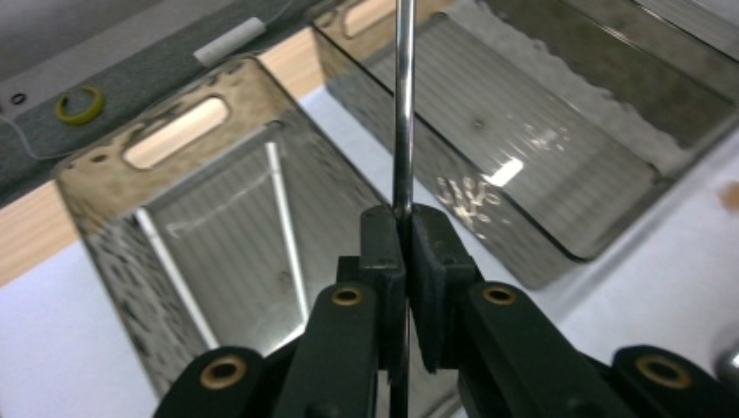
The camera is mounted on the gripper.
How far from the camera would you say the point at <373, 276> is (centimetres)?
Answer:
about 7.7 cm
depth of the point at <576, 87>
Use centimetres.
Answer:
about 31.2 cm
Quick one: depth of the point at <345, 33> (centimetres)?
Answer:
about 32.9 cm
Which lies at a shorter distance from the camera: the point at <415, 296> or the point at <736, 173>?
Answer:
the point at <415, 296>
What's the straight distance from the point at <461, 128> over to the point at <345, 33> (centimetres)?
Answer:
about 12.9 cm
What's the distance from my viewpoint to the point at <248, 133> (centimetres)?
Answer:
about 33.0 cm
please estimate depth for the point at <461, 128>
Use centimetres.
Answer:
about 32.3 cm
